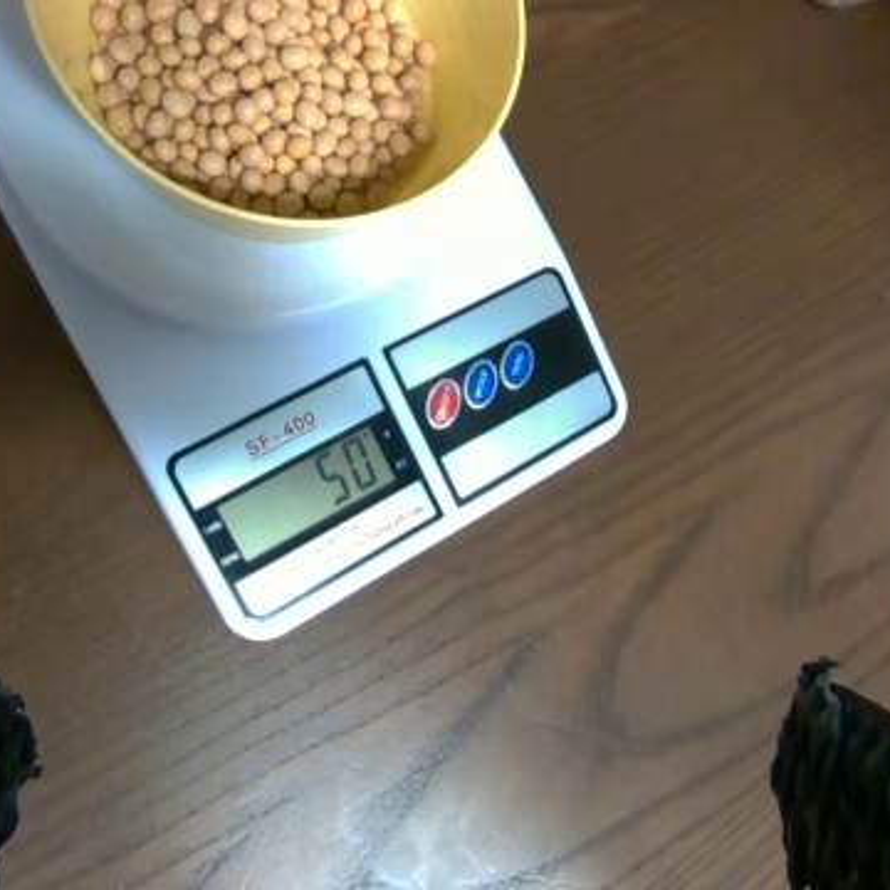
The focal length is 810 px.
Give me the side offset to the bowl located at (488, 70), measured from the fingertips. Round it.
0.02 metres to the right
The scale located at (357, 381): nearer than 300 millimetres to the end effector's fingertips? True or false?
true
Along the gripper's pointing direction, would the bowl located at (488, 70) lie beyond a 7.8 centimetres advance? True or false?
true
